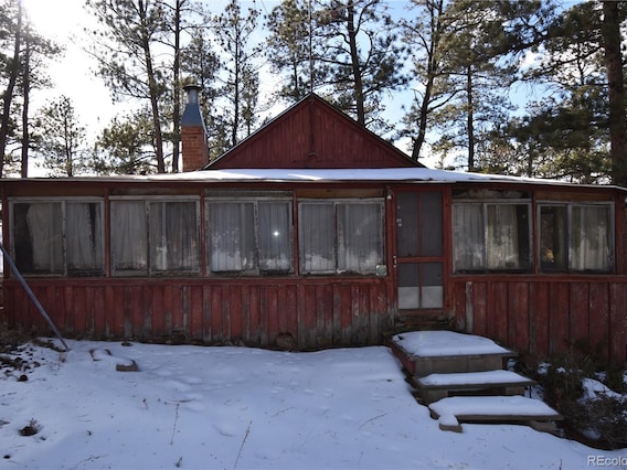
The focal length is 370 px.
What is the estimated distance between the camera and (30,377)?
4264 mm

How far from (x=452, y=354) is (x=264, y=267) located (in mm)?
3235

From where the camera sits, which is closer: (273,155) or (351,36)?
(273,155)

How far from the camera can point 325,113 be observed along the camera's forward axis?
29.1 ft

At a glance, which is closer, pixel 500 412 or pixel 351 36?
pixel 500 412

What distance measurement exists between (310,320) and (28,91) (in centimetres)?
1943

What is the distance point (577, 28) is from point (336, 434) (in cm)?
1097

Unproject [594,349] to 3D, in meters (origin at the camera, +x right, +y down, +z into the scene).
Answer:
(4.94, 2.01, 6.56)

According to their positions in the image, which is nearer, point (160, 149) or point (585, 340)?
point (585, 340)

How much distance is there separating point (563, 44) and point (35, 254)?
1270cm

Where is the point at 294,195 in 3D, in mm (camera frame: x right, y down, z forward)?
(-341, -682, 6381)

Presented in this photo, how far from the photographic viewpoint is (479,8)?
447 inches

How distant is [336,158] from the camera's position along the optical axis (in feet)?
28.7

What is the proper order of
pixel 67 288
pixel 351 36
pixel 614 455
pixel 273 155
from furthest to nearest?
pixel 351 36, pixel 273 155, pixel 67 288, pixel 614 455

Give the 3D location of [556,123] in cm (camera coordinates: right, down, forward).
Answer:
(637, -293, 974)

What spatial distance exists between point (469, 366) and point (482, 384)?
46 centimetres

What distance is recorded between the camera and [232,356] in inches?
222

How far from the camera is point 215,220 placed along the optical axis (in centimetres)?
629

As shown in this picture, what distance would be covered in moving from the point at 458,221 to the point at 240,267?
3.96 meters

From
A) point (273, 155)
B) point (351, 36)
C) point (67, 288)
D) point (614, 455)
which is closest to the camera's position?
point (614, 455)

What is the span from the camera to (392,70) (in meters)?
14.8

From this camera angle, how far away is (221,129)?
1710cm

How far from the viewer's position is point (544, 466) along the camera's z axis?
147 inches
